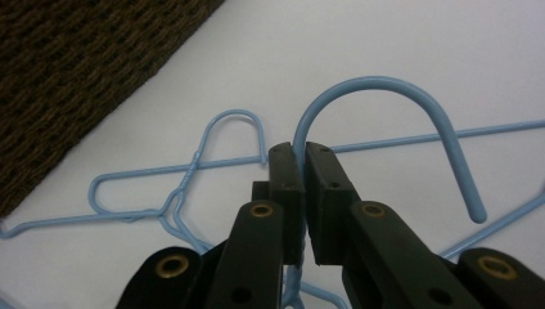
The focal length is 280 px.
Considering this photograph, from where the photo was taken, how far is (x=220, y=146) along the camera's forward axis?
230mm

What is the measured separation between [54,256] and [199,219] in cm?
11.9

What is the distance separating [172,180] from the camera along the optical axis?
8.79 inches

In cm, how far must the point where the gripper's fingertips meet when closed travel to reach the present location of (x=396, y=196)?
10.2

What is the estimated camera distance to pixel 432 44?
9.17 inches

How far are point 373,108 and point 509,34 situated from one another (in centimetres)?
12.7

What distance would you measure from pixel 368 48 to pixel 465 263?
22.7 cm

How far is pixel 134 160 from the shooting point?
0.241 metres

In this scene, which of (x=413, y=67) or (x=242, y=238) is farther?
(x=413, y=67)

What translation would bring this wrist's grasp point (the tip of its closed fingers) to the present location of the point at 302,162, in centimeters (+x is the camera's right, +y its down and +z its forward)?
(0.4, -0.3, 0.4)

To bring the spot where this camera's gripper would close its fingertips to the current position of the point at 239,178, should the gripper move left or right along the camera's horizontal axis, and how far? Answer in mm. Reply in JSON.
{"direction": "left", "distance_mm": 33}

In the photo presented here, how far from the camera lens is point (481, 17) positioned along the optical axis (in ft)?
0.773

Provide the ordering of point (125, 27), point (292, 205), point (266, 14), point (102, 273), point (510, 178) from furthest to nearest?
point (266, 14), point (125, 27), point (102, 273), point (510, 178), point (292, 205)

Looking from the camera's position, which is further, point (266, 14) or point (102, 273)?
point (266, 14)

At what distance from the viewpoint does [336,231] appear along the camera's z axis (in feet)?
0.258

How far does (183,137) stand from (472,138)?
22.0 cm

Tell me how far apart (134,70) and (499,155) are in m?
0.307

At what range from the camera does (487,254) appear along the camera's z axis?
0.189ft

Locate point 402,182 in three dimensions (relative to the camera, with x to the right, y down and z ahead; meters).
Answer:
(0.087, 0.019, 0.185)

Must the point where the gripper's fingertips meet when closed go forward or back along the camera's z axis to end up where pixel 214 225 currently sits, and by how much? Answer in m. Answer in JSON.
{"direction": "forward", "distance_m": 0.086}

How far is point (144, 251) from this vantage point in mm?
200

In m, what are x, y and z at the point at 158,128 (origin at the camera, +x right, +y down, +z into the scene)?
(-0.103, -0.024, 0.253)

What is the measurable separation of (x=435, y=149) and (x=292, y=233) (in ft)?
0.508

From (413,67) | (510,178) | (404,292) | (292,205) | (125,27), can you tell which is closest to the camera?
(404,292)

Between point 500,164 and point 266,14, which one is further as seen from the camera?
point 266,14

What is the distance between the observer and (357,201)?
3.07 inches

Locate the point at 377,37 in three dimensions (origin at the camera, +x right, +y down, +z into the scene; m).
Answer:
(0.094, -0.104, 0.249)
